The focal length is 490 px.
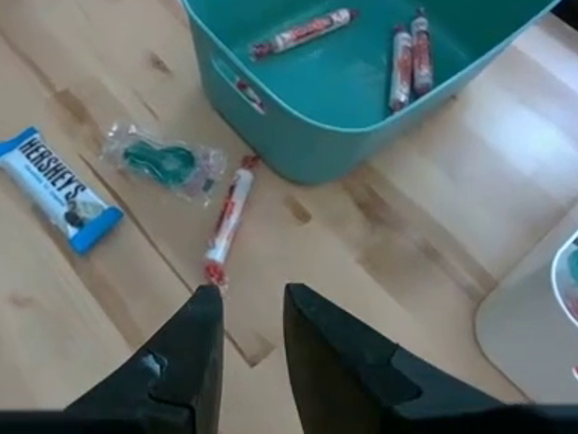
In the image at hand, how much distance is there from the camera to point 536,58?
0.392 metres

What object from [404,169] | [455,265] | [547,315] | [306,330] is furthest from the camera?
[404,169]

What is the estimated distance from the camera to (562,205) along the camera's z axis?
0.336m

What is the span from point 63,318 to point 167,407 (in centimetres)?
22.5

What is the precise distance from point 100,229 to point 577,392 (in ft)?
0.814

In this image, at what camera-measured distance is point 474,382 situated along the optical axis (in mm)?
276

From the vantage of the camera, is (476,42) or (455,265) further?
(476,42)

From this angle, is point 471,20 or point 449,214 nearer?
point 449,214

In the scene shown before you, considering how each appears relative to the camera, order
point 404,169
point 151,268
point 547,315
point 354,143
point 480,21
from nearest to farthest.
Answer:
1. point 547,315
2. point 354,143
3. point 151,268
4. point 404,169
5. point 480,21

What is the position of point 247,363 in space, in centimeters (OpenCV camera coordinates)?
(-2.3, 7.8, 25.8)

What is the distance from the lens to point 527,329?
241 millimetres

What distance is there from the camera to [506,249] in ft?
1.034

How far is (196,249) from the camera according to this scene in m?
0.281

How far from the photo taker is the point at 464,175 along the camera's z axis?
1.097 feet

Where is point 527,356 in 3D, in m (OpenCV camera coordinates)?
(0.112, 0.067, 0.251)

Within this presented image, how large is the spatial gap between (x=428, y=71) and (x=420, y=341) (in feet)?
0.591

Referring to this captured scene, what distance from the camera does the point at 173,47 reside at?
1.128 feet

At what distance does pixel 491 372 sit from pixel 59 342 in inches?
9.13

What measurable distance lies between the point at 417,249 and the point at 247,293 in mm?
106

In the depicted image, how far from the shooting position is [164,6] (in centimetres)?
35.9

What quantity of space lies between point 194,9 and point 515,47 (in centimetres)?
24.9

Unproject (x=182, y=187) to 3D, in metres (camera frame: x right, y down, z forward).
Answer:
(-0.065, -0.018, 0.295)

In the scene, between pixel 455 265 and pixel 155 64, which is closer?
pixel 455 265
